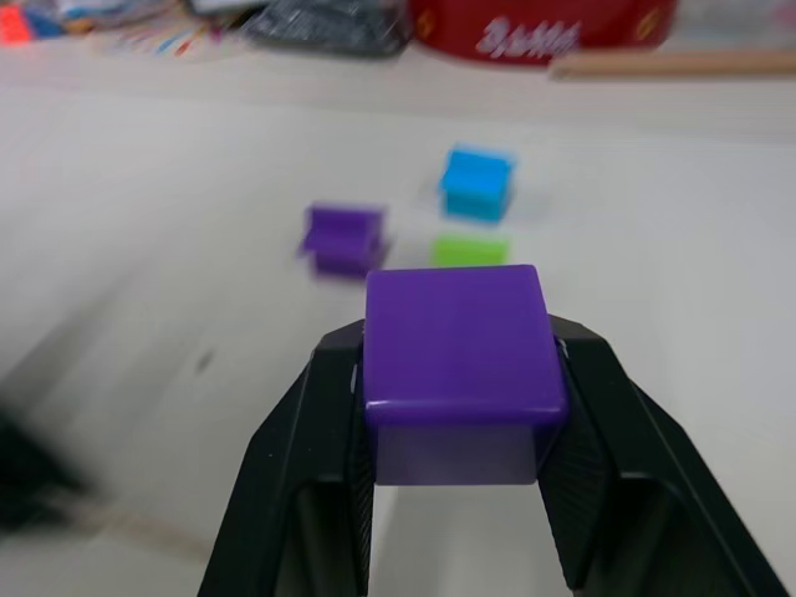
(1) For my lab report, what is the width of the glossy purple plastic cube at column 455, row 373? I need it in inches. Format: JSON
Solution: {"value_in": 1.1}
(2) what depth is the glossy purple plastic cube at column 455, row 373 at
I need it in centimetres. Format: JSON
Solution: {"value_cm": 7.1}
